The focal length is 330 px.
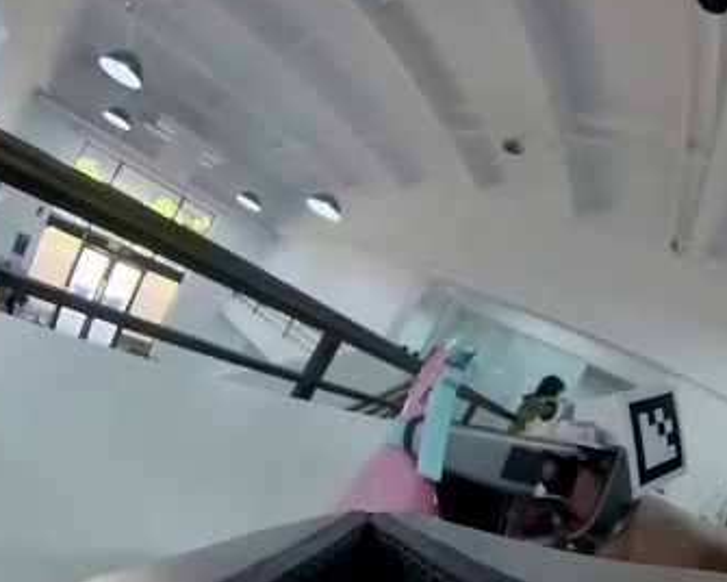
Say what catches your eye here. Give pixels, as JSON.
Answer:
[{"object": "spray bottle", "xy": [417, 437]}]

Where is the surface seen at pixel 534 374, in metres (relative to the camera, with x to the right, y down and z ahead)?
(3.016, 1.376, 5.235)

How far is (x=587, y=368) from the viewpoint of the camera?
4.864 m

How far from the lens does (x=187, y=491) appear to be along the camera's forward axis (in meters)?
0.320

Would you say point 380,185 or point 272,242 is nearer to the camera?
point 380,185

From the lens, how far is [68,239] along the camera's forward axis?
5958 millimetres

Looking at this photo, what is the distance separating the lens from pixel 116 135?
5.658 m

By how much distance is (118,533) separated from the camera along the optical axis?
202 mm

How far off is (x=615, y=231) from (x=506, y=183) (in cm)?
172.7

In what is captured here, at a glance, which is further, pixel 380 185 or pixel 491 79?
pixel 380 185

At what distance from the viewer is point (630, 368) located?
4187 mm

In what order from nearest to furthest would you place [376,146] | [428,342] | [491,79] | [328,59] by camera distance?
1. [491,79]
2. [328,59]
3. [376,146]
4. [428,342]

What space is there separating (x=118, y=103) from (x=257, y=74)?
3.059 m

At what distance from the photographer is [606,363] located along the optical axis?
449.0 centimetres

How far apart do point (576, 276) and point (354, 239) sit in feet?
12.433

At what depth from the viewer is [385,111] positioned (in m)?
4.554

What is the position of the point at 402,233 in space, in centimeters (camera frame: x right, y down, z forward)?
(66.4, -99.0, 565.8)

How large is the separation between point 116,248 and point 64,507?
28.195 feet
